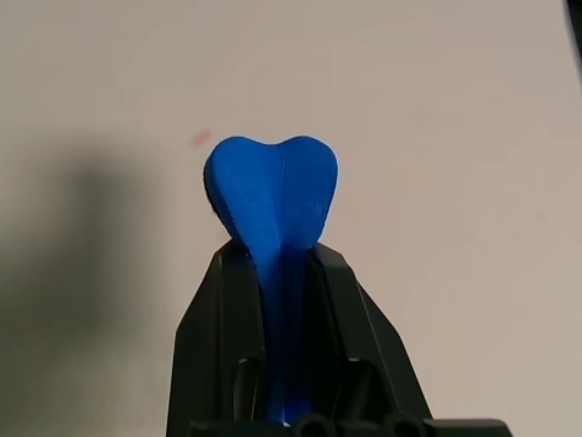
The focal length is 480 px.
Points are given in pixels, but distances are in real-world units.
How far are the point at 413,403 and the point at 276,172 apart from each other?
0.067 meters

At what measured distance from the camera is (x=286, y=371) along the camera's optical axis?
11.6 cm

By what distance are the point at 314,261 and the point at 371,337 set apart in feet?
0.087

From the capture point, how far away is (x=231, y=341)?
8.6 cm

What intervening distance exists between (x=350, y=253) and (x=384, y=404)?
6.14 inches

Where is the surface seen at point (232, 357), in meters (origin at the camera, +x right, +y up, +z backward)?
(-0.010, -0.024, -0.082)

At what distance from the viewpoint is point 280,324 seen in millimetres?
117

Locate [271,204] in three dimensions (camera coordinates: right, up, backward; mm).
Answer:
(-5, 4, -124)

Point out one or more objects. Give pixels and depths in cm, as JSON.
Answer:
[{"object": "bright-blue eraser", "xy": [271, 193], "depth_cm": 12.5}]

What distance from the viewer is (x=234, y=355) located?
0.083m

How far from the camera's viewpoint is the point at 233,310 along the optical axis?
3.67 inches

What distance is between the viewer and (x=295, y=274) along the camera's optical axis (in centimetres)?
12.1

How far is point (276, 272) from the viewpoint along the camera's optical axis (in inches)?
4.70

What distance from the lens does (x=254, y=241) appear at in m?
0.118
